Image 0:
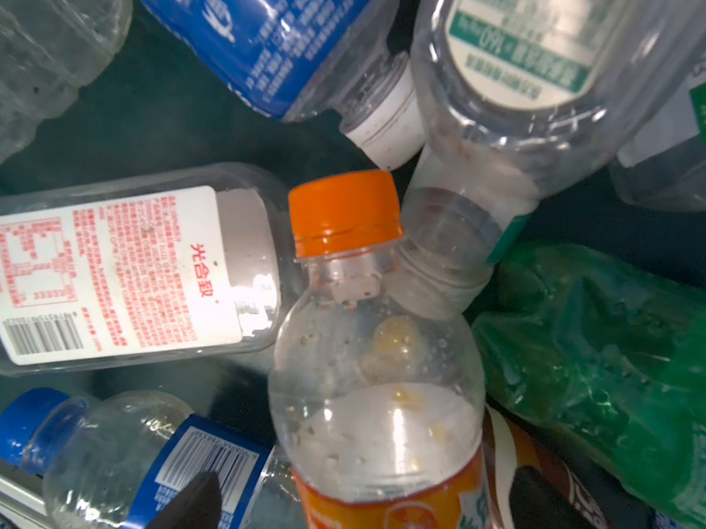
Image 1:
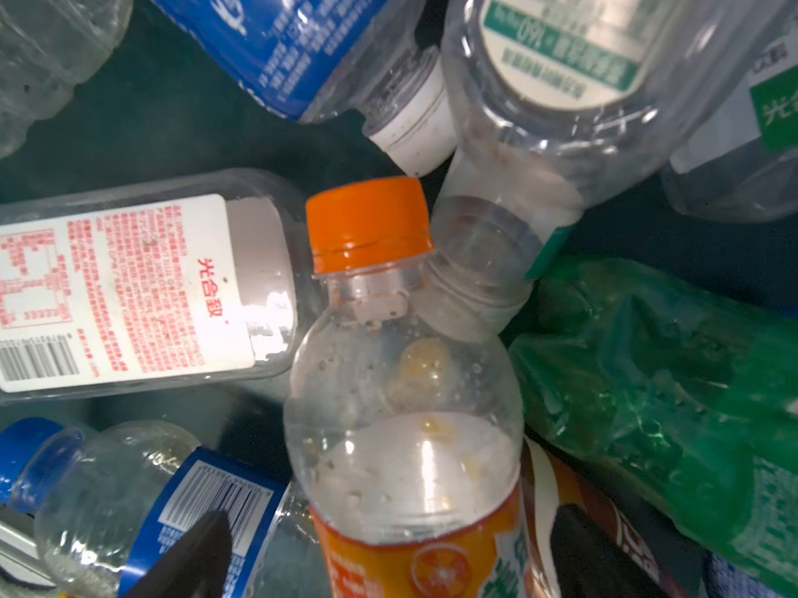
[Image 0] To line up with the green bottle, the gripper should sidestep right.
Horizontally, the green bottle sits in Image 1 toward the right.
